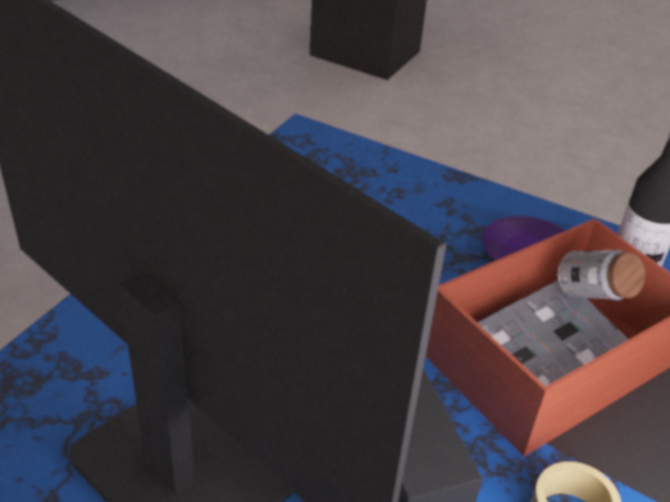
From the viewpoint of this photo, the book seen at [552, 332] is 1.05m away.
Along the camera's viewing axis, the jar seen at [601, 274] is 1.00m out.
In this image, the depth of point [456, 407] is roughly 1.02m.
Straight-line distance, point [500, 229] to the bottle seen at [661, 194]: 0.29m.
Along the camera's viewing axis, the bottle seen at [661, 194] is 1.07m out.
